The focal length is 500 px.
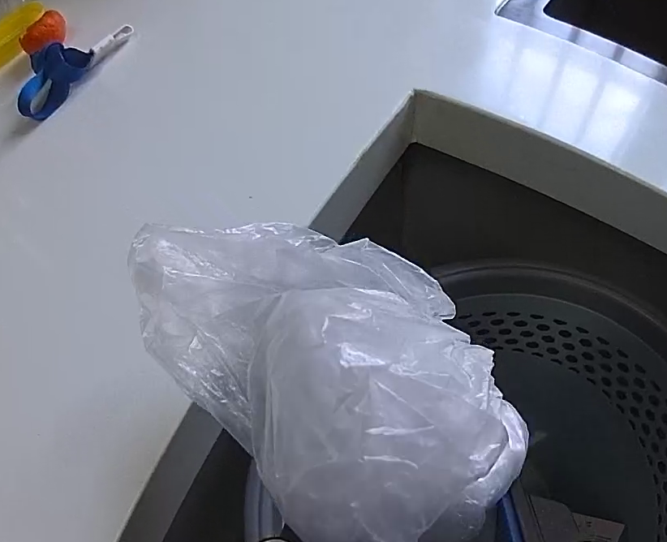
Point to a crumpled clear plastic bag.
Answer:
(342,410)

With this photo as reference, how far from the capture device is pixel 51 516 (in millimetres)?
145

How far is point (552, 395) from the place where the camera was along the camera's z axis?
34.0 centimetres

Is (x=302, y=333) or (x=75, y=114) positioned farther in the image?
(x=75, y=114)

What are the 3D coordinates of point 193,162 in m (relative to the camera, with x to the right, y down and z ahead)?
(-0.064, -0.050, 0.217)

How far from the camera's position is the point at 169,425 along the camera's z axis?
0.158 metres

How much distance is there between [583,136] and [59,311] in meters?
0.243

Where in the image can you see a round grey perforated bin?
[602, 377]

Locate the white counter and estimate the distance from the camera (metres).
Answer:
[269, 61], 0.251 metres

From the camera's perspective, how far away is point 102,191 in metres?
0.217

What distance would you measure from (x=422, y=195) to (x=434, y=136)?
0.258ft

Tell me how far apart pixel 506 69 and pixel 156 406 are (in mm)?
225

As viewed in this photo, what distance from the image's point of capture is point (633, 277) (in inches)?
9.77

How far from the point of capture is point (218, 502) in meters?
0.213

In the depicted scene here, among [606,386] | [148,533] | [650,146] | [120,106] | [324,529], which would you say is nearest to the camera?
[324,529]

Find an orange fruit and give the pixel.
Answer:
[44,28]

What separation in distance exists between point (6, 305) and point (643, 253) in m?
0.319

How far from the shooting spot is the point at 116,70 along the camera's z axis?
270 millimetres

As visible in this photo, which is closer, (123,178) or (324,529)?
(324,529)

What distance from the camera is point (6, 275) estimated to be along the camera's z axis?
20.1 centimetres

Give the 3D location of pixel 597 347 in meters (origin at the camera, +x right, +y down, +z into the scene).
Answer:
(0.160, 0.045, 0.269)
